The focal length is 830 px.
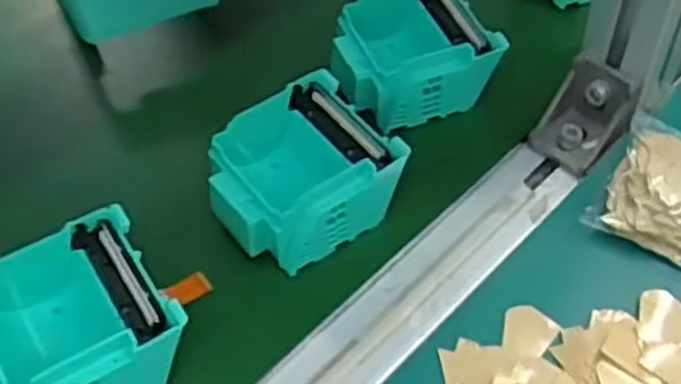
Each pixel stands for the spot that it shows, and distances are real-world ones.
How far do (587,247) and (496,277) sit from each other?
0.153 ft

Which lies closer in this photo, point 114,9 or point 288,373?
point 288,373

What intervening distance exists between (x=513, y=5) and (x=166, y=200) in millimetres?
248

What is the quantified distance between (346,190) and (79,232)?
0.12 meters

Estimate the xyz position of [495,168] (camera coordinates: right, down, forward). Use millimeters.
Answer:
(81, -12, 426)

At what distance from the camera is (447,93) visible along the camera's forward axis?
0.44 metres

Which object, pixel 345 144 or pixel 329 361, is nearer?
pixel 329 361

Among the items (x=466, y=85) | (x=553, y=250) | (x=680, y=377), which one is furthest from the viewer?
(x=466, y=85)

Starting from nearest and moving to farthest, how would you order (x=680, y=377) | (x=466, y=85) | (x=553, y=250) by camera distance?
(x=680, y=377)
(x=553, y=250)
(x=466, y=85)

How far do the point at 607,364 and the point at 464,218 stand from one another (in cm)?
9.9

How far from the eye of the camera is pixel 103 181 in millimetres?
441

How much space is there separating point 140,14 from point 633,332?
311 mm

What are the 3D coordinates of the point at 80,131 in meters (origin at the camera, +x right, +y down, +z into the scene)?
(-0.137, -0.032, 0.462)

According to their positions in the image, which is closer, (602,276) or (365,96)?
(602,276)

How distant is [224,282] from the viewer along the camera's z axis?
15.50 inches

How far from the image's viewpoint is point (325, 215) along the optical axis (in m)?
0.38

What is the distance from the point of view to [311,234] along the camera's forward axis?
1.238 feet

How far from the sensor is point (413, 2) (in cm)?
46.6

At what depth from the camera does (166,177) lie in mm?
444

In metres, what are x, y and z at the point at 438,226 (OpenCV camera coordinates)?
(0.048, 0.017, 0.401)

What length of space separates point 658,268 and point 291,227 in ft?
0.57

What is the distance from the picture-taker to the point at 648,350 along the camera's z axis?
34.9 centimetres

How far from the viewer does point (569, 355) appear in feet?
1.15
